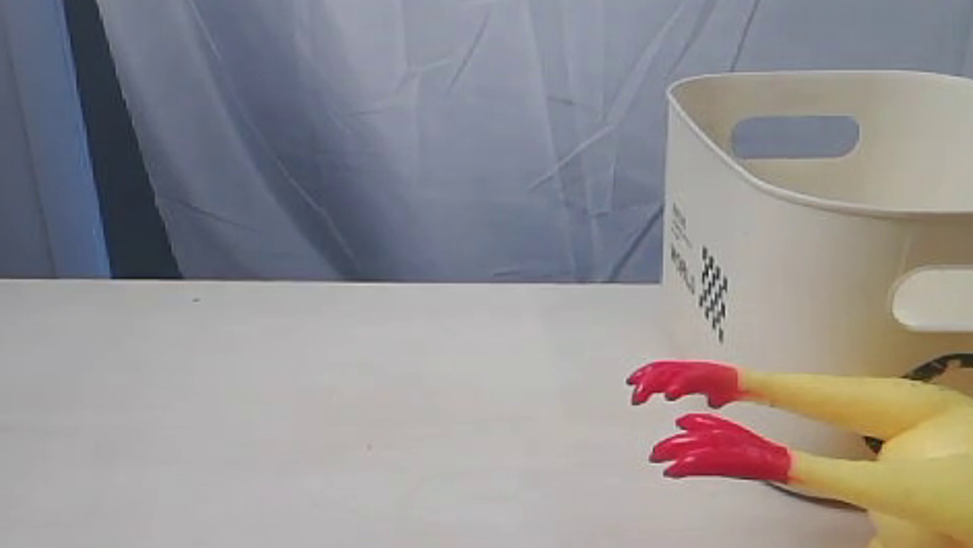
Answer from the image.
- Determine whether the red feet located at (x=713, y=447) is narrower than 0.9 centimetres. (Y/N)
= N.
